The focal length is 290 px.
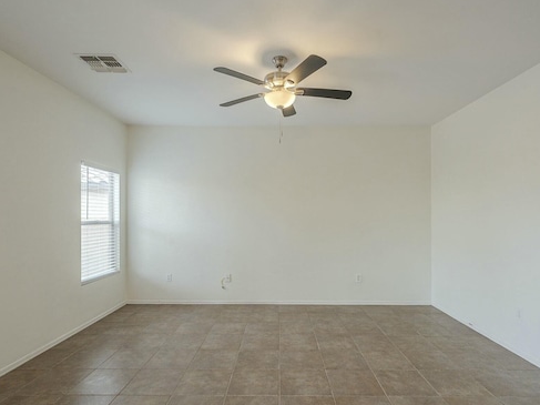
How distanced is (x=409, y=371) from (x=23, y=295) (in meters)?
3.65

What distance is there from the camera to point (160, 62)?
9.00 ft

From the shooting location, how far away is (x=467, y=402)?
2039 mm

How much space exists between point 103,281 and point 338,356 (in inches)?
128

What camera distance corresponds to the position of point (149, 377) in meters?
2.48

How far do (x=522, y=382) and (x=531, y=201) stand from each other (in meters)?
1.63

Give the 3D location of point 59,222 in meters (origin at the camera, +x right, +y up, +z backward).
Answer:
(-2.29, -0.23, -3.24)

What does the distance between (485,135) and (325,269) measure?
2744 millimetres

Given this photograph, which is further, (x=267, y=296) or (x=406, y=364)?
(x=267, y=296)

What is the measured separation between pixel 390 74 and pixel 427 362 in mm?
2833

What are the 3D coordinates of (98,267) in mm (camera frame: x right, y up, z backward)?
(-2321, -902, -3973)

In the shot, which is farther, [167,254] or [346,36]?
[167,254]

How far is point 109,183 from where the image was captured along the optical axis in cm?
432

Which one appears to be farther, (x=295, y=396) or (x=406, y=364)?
(x=406, y=364)

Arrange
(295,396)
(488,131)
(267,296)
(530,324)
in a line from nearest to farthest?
(295,396)
(530,324)
(488,131)
(267,296)

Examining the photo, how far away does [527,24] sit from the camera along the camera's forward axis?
207 cm

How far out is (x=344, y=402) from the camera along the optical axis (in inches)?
81.7

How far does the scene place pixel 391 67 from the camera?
2.70m

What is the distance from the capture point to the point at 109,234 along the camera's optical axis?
169 inches

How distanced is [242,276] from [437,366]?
2852mm

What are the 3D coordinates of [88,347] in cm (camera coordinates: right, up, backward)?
(-192, -155, -307)

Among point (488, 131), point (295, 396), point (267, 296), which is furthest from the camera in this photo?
point (267, 296)

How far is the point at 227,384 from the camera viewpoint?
2.34 metres
